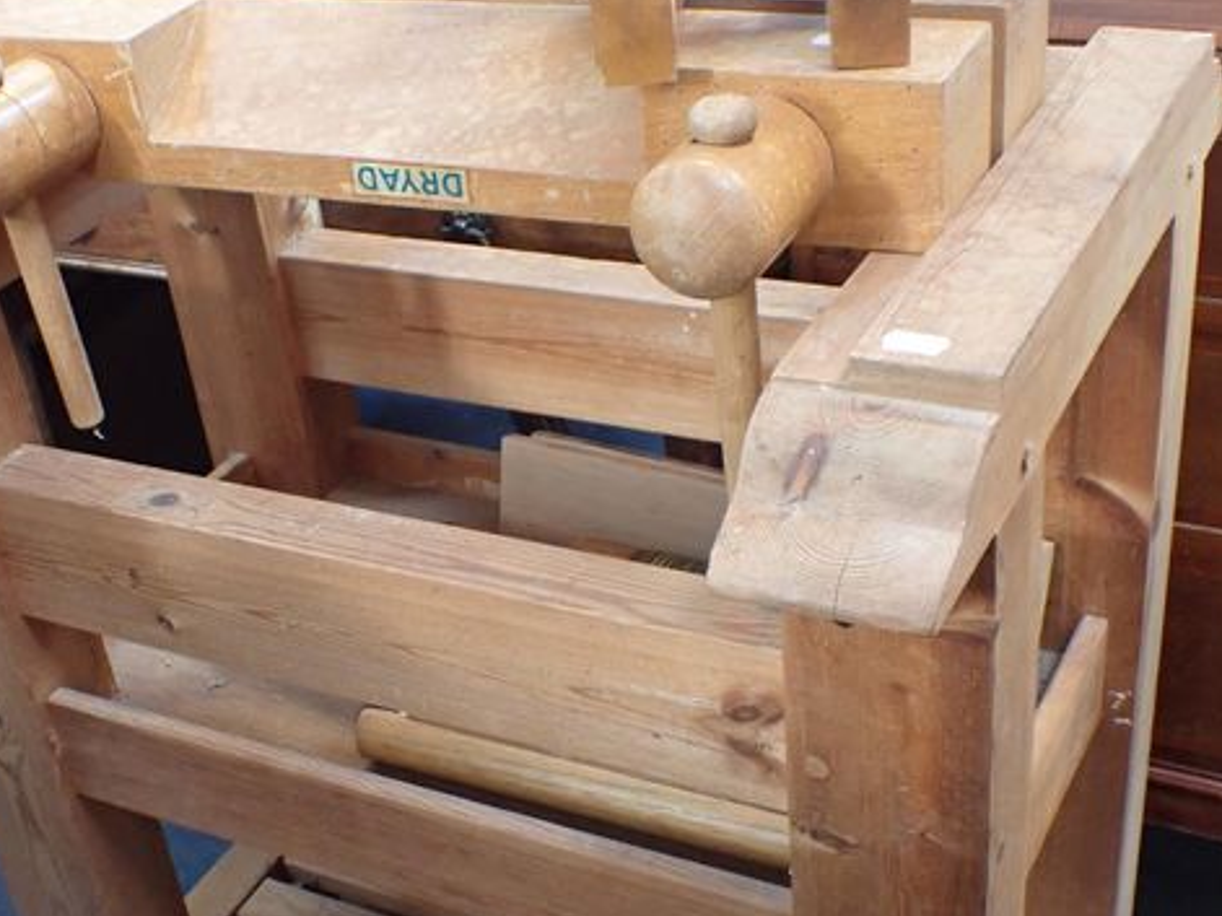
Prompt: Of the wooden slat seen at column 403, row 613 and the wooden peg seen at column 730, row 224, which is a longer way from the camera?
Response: Probably the wooden slat.

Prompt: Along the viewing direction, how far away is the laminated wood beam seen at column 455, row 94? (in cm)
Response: 168.9 centimetres from the camera.

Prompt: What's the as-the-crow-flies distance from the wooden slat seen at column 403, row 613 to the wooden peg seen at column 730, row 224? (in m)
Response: ~0.385 metres

